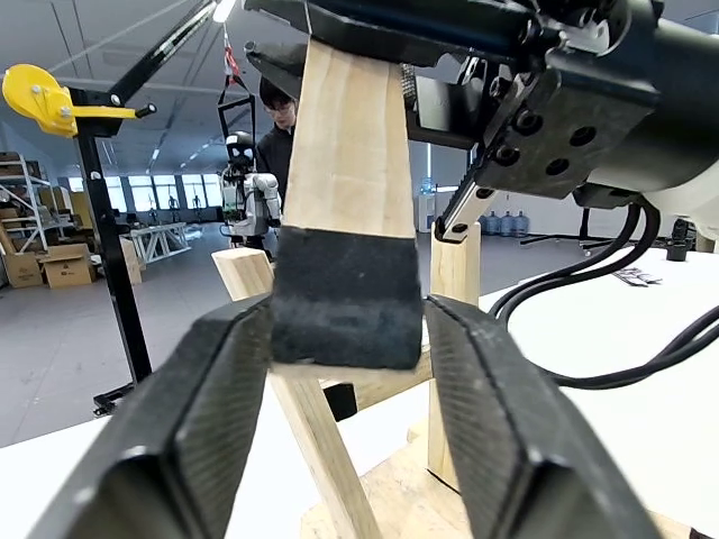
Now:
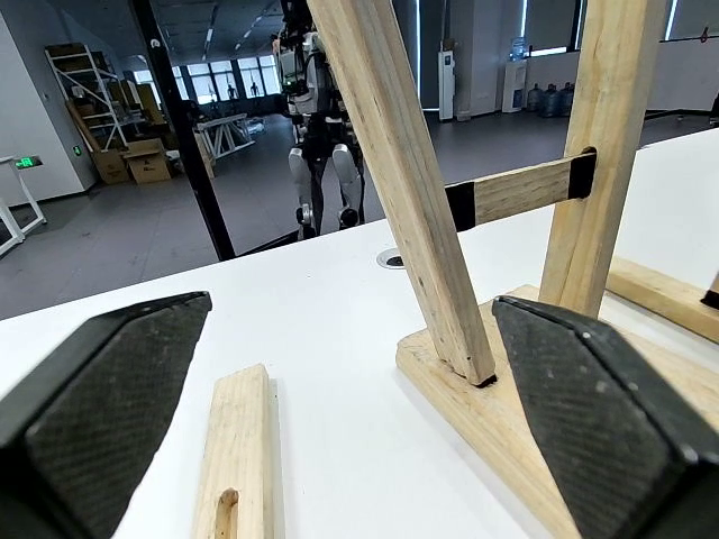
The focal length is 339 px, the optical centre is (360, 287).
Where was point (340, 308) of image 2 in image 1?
[250, 467]
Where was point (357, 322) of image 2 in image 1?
[266, 486]
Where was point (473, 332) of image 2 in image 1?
[360, 516]
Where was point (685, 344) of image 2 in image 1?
hidden
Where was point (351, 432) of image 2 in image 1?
out of view
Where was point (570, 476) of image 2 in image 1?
on the gripper
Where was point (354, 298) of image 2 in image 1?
[266, 452]
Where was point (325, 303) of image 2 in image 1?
hidden
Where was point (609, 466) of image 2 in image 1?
on the gripper
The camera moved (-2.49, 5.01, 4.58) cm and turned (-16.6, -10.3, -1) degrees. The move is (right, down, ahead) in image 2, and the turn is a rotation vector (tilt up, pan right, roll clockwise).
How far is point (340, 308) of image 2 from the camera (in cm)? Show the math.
Same point in image 1: (250, 467)
Lens distortion: small
Without the rotation = (250, 467) rotated by (16.6, 10.3, 1) degrees = (320, 350)
Shift in y = 350 - 308 = 42 px
Pixels from centre = 350 - 287 = 63 px
Depth = (focal length * move down - pixels from centre * move ahead) / shift = (339 * 5.01 - 63 * 4.58) / 42 = (1698.39 - 288.54) / 42 = 1409.85 / 42 = 33.6 cm
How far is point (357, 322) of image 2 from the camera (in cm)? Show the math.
Same point in image 1: (266, 486)
Lens distortion: small
Without the rotation = (266, 486) rotated by (16.6, 10.3, 1) degrees = (334, 365)
Shift in y = 365 - 322 = 43 px
Pixels from centre = 365 - 287 = 78 px
Depth = (focal length * move down - pixels from centre * move ahead) / shift = (339 * 5.01 - 78 * 4.58) / 43 = (1698.39 - 357.24) / 43 = 1341.15 / 43 = 31.2 cm
